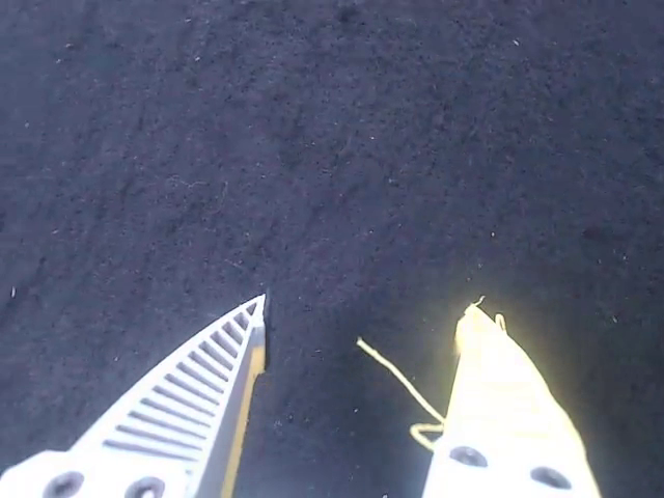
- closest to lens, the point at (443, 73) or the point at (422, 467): the point at (422, 467)
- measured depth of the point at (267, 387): 16 cm
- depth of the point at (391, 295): 17 cm
